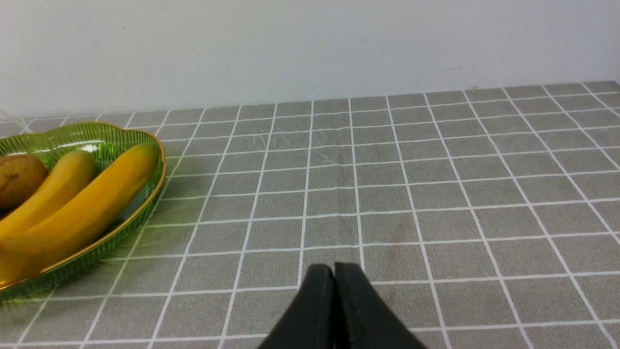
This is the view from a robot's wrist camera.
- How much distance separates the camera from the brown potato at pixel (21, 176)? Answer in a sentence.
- The distance from the camera to the brown potato at pixel (21, 176) is 408 millimeters.
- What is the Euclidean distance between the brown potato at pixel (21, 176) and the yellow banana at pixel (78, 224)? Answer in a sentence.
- In the real scene, the brown potato at pixel (21, 176) and the yellow banana at pixel (78, 224) are separated by 110 millimeters, point to point.
